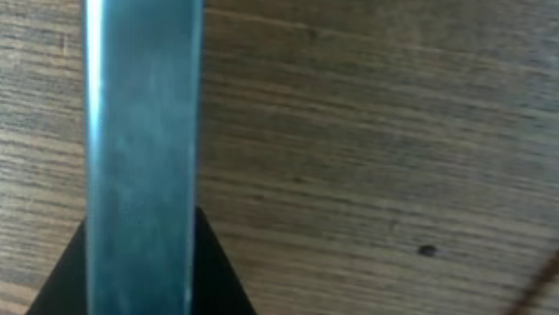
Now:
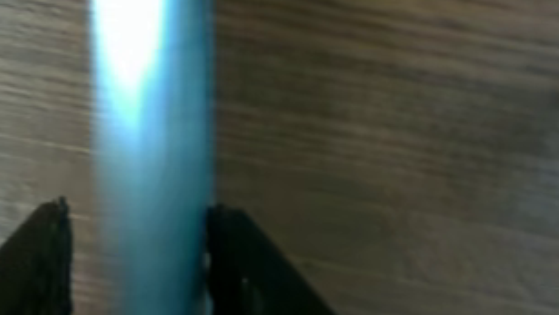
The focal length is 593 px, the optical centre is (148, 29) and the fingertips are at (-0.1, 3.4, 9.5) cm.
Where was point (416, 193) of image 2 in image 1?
out of view
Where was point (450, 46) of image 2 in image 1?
out of view
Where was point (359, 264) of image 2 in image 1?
[368, 31]
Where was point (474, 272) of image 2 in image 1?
[496, 37]
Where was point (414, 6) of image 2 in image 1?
out of view
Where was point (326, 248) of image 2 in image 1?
[330, 14]
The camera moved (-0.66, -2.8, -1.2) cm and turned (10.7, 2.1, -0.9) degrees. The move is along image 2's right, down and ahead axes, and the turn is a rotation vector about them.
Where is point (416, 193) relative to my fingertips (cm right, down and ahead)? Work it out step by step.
Same point in image 1: out of view, so can't triangulate
Estimated depth ≈ 12.3 cm
Right of the camera = (x - centre x) * depth / focal length = (416 - 148) * 12.3 / 593 = 5.6 cm
Down from the camera = (y - centre y) * depth / focal length = (193 - 29) * 12.3 / 593 = 3.4 cm
Offset = (right, down, depth) - fingertips = (5.6, 3.4, 12.3) - (-0.1, 3.4, 9.5) = (5.7, 0.0, 2.8) cm
Between the fingers? no
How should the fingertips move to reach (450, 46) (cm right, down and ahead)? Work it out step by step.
Same point in image 1: out of view, so can't triangulate
Estimated depth ≈ 12.1 cm
Right of the camera = (x - centre x) * depth / focal length = (450 - 148) * 12.1 / 593 = 6.2 cm
Down from the camera = (y - centre y) * depth / focal length = (46 - 29) * 12.1 / 593 = 0.3 cm
Offset = (right, down, depth) - fingertips = (6.2, 0.3, 12.1) - (-0.1, 3.4, 9.5) = (6.3, -3.1, 2.6) cm
Between the fingers? no
